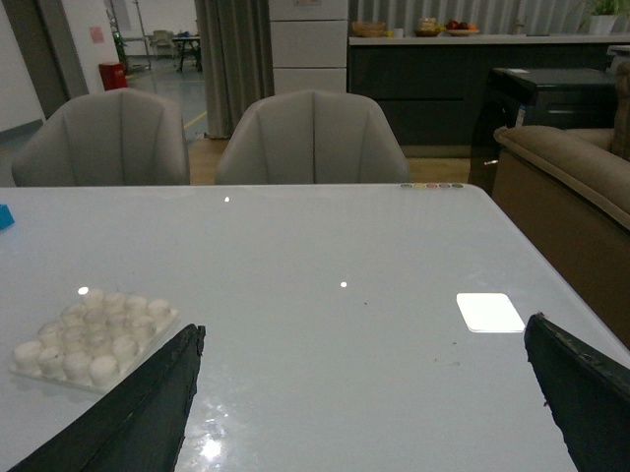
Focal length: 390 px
In this picture, how far from the camera is the surface at (x=205, y=296)? Report lengths in m. No need to be exact. 0.54 metres
Work out how far the surface at (x=32, y=371) is from the surface at (x=219, y=347). Report lengths in m. No need to be exact. 0.20 metres
Report the depth value at the surface at (x=32, y=371). Report lengths in m. No need to be exact. 0.42 metres
Please report the distance between the lens and the surface at (x=219, y=347). Report lengths in m. No need to be exact. 0.46 metres
